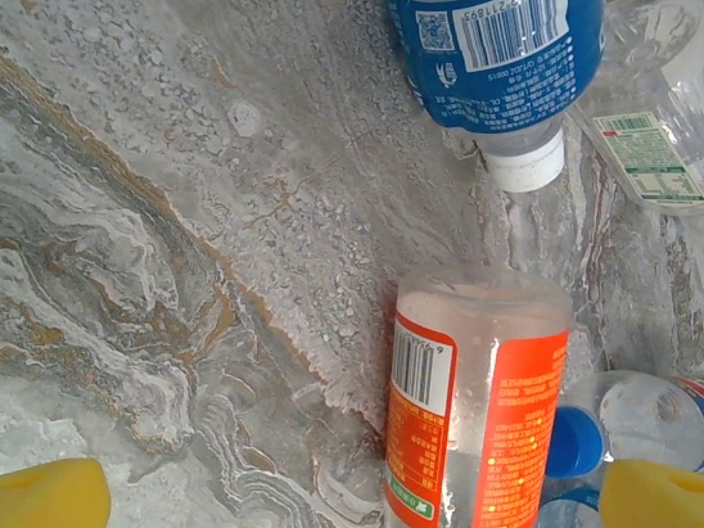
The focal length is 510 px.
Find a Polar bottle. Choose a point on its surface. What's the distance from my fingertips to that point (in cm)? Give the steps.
Where the fingertips would meet: at (352, 487), depth ≈ 9.3 cm
Polar bottle: at (481, 334), depth ≈ 14.7 cm
Ahead = object depth − fingertip depth = 14.7 − 9.3 = 5.4 cm
Right of the fingertips ≈ 3.8 cm
Down from the fingertips ≈ -2.4 cm
Straight-line distance = √(ahead² + right² + down²) = √(5.4² + 3.8² + (-2.4)²) = 7.0 cm
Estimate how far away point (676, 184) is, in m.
0.241
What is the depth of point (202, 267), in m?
0.155
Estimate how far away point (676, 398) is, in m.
0.251
